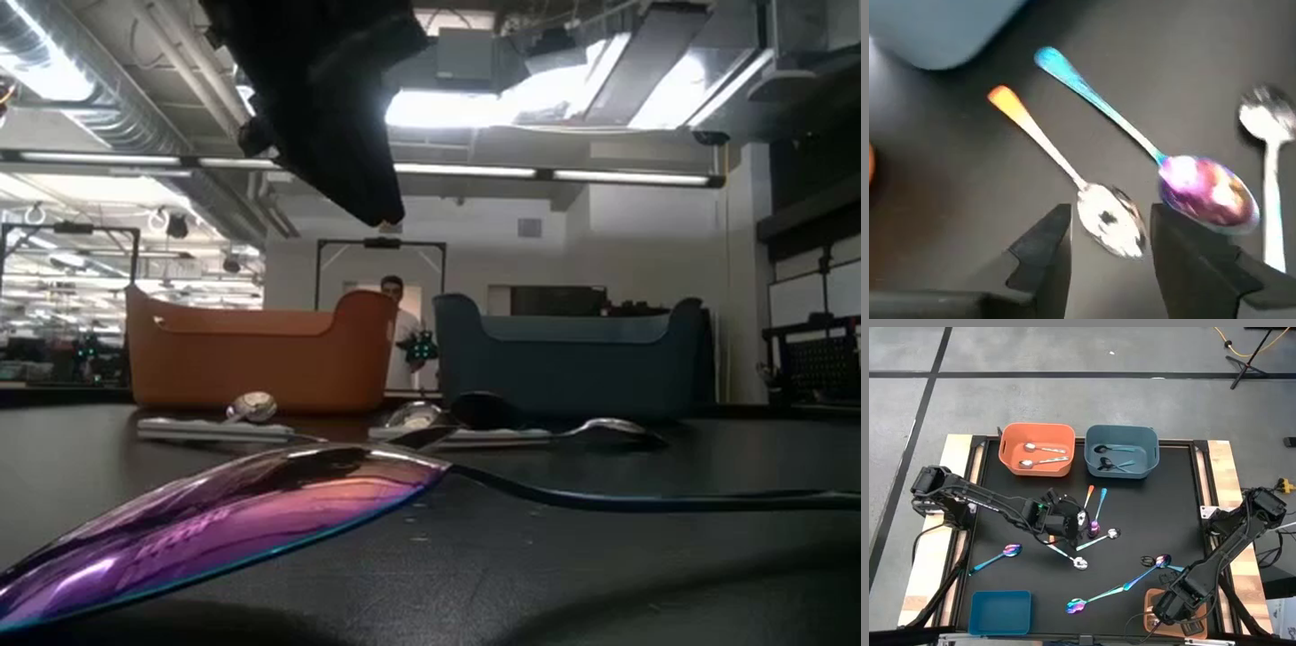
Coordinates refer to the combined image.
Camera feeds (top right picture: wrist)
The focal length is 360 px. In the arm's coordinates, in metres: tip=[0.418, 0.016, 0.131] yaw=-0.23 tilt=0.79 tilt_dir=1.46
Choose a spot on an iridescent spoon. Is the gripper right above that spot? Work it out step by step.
Iridescent spoon: at (1207, 189)
Spot straight below the gripper: (1119, 272)
Gap right in the image ≈ 0.056 m
Gap up in the image ≈ 0.043 m
Image right, in the arm's axes = (cos(yaw), sin(yaw)) = (cos(-0.23), sin(-0.23)) = (0.974, -0.228)
Image up, in the arm's axes = (-sin(yaw), cos(yaw)) = (0.228, 0.974)
Move = gap right * image right + gap up * image up = 0.056 * (0.974, -0.228) + 0.043 * (0.228, 0.974) = (0.064, 0.029) m
New position = tip + move = (0.418, 0.016) + (0.064, 0.029) = (0.482, 0.045) m
Distance to move = sqrt(0.064^2 + 0.029^2) = 0.070 m
Lined up (within 0.02 m)? 0.070 >= 0.02, so no
